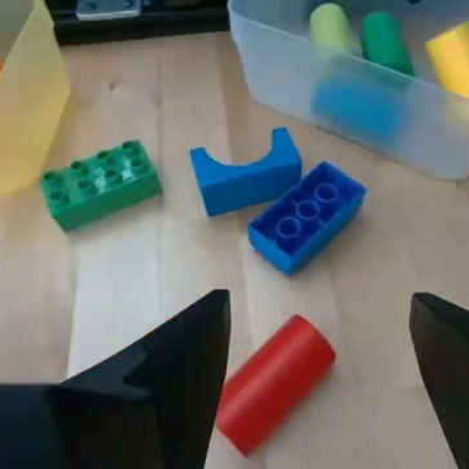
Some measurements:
the blue brick @ [305, 214] end-to-end length: 6.7 cm
the blue brick @ [305, 214] width: 3.6 cm
the green brick @ [99, 183] width: 3.6 cm
farther from viewpoint the red cylinder @ [275, 382] vs the blue arch @ [241, 176]: the blue arch
the green brick @ [99, 183] max extent: 6.4 cm
true distance the blue arch @ [241, 176] to the blue brick @ [305, 214]: 4.1 cm
true distance the green brick @ [99, 183] to the red cylinder @ [275, 382]: 15.6 cm
